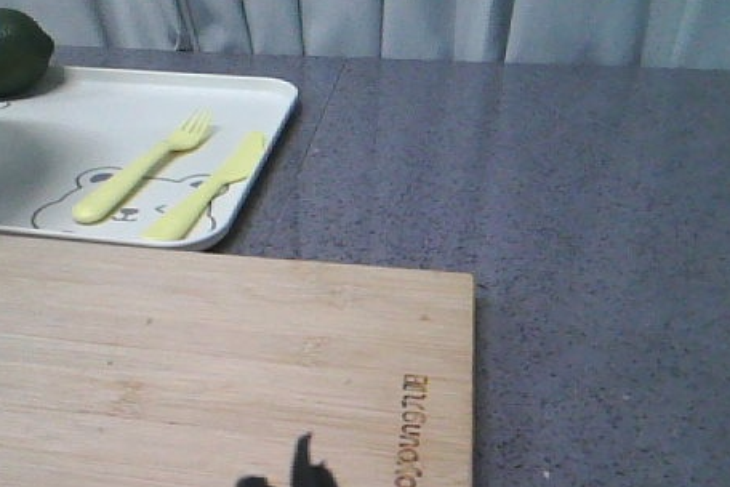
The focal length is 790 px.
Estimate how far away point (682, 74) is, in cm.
66.1
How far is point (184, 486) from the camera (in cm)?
29.3
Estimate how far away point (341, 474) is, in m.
0.29
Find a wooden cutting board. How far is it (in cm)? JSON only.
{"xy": [5, 460], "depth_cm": 30.7}
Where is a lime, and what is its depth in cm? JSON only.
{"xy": [23, 47], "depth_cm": 62.7}
